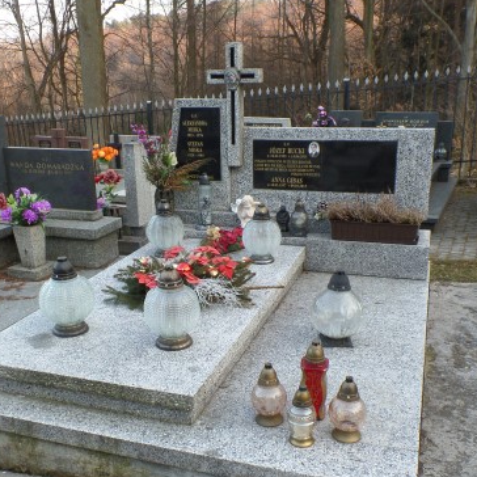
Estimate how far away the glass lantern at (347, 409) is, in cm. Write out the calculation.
Opposite edges: (347, 375), (347, 443)
Physical span ≈ 21.5 cm
Span in pixels = 443 - 375 = 68 px
Focal length ≈ 560 px
Depth = focal length * physical span / span in pixels = 560 * 21.5 / 68 = 177.1 cm
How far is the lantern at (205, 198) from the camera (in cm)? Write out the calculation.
Opposite edges: (204, 173), (205, 230)
Physical span ≈ 39.7 cm
Span in pixels = sqrt((205 - 204)^2 + (230 - 173)^2) = 57 px
Depth = focal length * physical span / span in pixels = 560 * 39.7 / 57 = 390.0 cm
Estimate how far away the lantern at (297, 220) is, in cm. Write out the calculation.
Opposite edges: (300, 200), (297, 237)
Physical span ≈ 24.4 cm
Span in pixels = sqrt((300 - 297)^2 + (237 - 200)^2) = 37 px
Depth = focal length * physical span / span in pixels = 560 * 24.4 / 37 = 369.3 cm
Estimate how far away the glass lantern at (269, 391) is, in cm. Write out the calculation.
Opposite edges: (266, 362), (272, 427)
Physical span ≈ 23.6 cm
Span in pixels = sqrt((272 - 266)^2 + (427 - 362)^2) = 65 px
Depth = focal length * physical span / span in pixels = 560 * 23.6 / 65 = 203.3 cm
